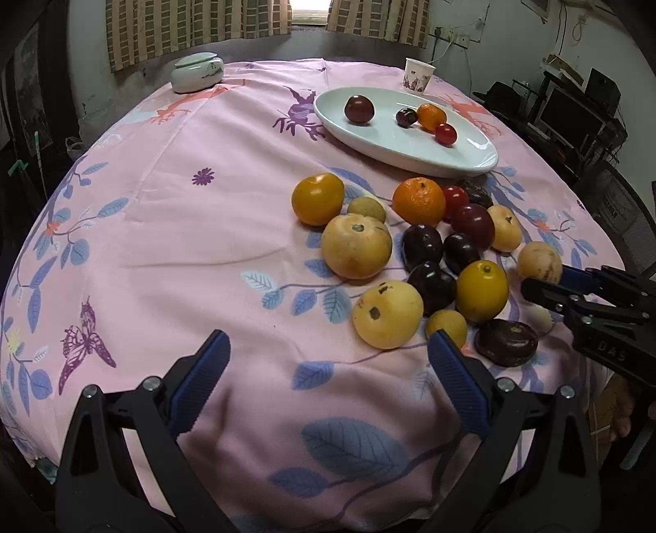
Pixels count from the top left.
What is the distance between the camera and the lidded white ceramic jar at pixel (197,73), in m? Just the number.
0.39
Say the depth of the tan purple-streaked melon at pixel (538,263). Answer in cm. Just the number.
14
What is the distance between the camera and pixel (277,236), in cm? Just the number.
18
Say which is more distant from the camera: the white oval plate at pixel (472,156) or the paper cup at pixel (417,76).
paper cup
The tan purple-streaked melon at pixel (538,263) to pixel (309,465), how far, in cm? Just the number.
19
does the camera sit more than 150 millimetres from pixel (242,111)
yes
